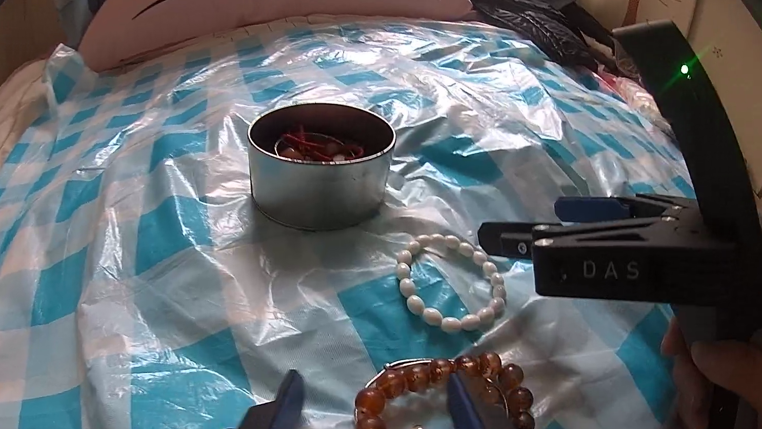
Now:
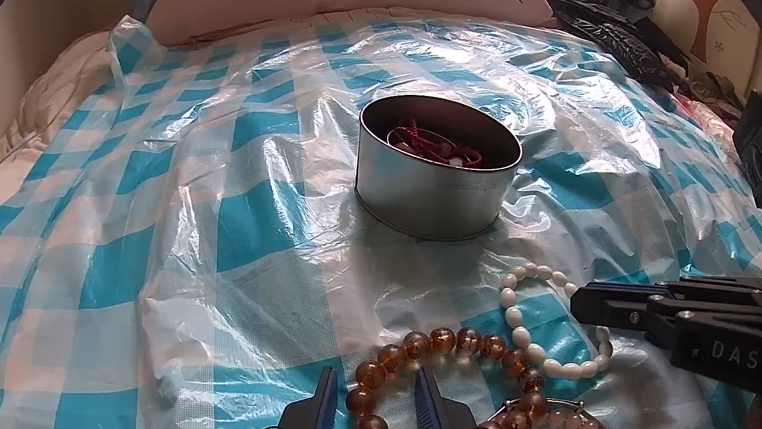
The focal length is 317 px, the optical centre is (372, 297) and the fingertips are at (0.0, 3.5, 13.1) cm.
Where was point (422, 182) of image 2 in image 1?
[302, 182]
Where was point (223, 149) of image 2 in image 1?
[141, 171]
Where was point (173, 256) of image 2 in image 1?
[100, 268]
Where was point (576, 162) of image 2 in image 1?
[465, 144]
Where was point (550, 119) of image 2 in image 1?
[443, 107]
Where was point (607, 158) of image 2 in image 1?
[498, 136]
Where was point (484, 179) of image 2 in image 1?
[349, 170]
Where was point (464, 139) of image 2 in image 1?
[352, 137]
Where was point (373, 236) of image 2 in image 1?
[264, 233]
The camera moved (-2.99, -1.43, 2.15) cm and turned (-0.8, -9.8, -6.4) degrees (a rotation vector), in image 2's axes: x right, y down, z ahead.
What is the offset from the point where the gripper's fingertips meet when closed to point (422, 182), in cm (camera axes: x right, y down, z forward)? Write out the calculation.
Same point in image 1: (302, 182)
Lens distortion: too large to triangulate
Estimated depth ≈ 14.2 cm
Right of the camera ≈ 2.4 cm
Down from the camera ≈ -5.4 cm
From the fingertips = (right, down, depth) − fingertips = (2.4, -5.4, 14.2) − (0.0, 3.5, 13.1) = (2.4, -8.9, 1.1) cm
Between the fingers? no
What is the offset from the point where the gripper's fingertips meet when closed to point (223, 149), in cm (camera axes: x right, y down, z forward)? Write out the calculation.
Same point in image 1: (141, 171)
Lens distortion: too large to triangulate
Estimated depth ≈ 20.0 cm
Right of the camera ≈ -11.2 cm
Down from the camera ≈ -11.1 cm
From the fingertips = (right, down, depth) − fingertips = (-11.2, -11.1, 20.0) − (0.0, 3.5, 13.1) = (-11.2, -14.6, 6.9) cm
Between the fingers? no
